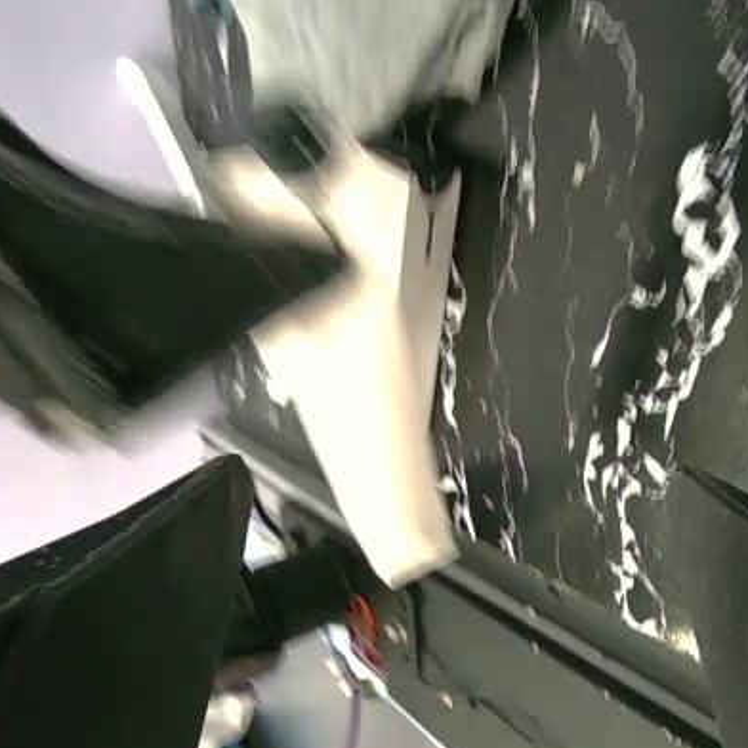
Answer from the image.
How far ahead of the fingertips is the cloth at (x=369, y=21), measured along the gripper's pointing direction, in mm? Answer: about 266 millimeters
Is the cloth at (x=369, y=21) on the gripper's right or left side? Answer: left
